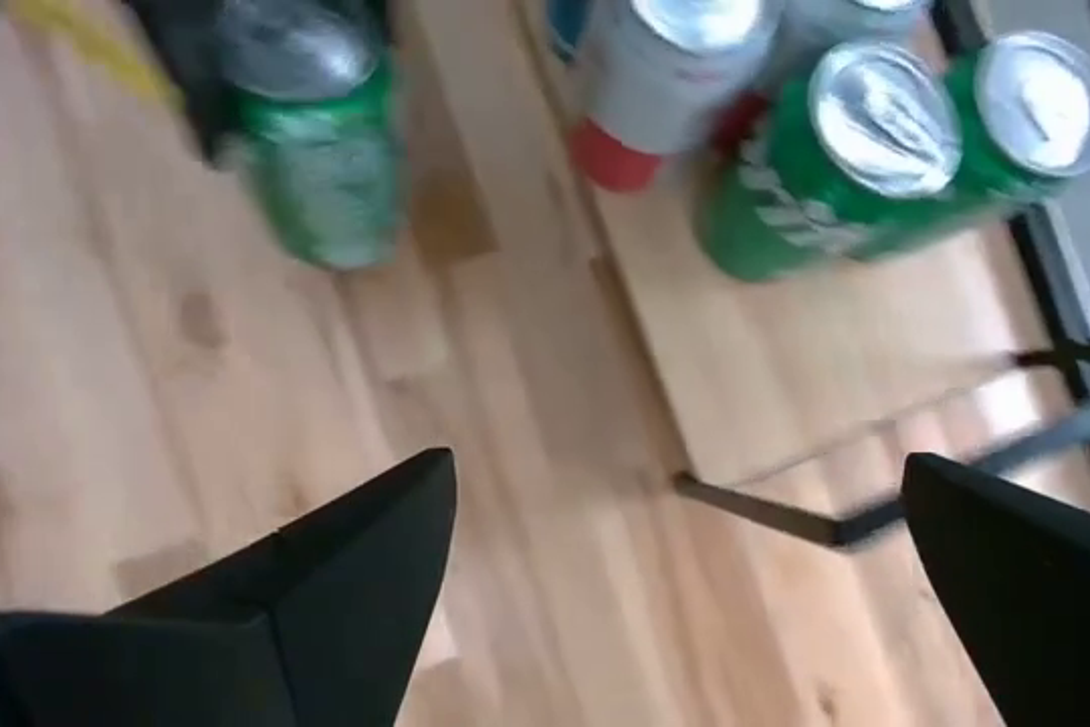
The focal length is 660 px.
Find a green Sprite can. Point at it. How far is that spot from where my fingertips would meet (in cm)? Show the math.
Where the fingertips would meet: at (697, 475), depth ≈ 10.9 cm
Green Sprite can: at (305, 63), depth ≈ 21.1 cm
Ahead = object depth − fingertip depth = 21.1 − 10.9 = 10.2 cm
Right of the fingertips ≈ -11.7 cm
Down from the fingertips ≈ -11.6 cm
Distance = √(ahead² + right² + down²) = √(10.2² + (-11.7)² + (-11.6)²) = 19.4 cm
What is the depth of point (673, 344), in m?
0.328
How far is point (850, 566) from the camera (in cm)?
38.6
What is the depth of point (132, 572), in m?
0.306
